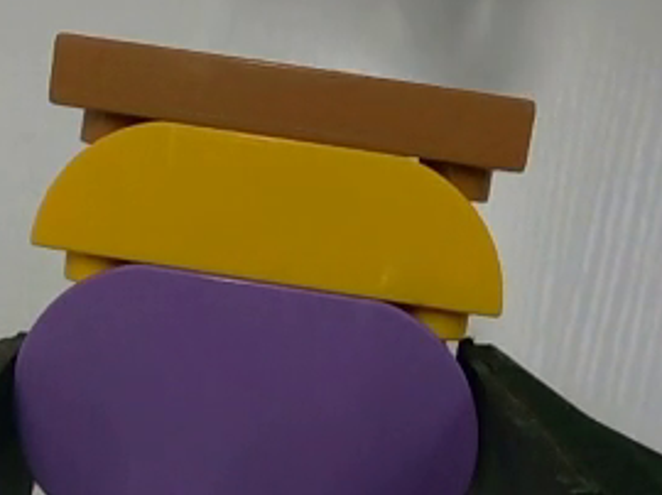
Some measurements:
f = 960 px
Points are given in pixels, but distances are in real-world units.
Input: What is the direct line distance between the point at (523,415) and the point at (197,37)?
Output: Roughly 23.9 cm.
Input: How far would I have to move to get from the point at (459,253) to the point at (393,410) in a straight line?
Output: Roughly 2.1 cm.
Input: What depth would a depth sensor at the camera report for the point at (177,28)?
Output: Roughly 32.2 cm.
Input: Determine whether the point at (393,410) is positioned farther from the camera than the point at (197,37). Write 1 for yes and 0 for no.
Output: 0
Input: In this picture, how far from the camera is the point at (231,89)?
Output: Roughly 12.3 cm.
